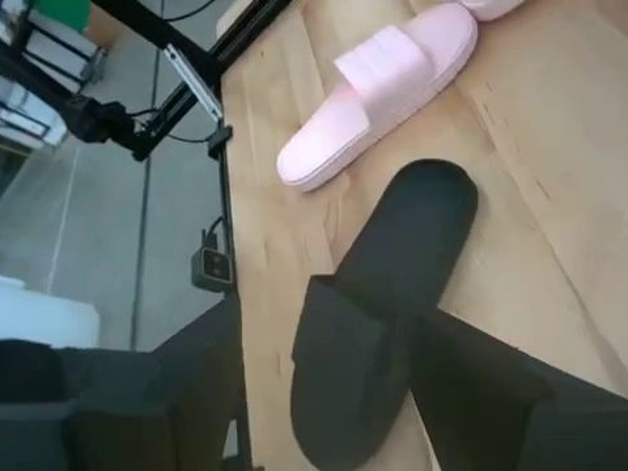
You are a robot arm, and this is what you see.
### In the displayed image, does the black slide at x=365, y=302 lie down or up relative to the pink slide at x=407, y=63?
down

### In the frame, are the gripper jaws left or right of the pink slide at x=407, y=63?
left

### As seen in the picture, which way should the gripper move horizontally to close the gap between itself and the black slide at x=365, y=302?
right

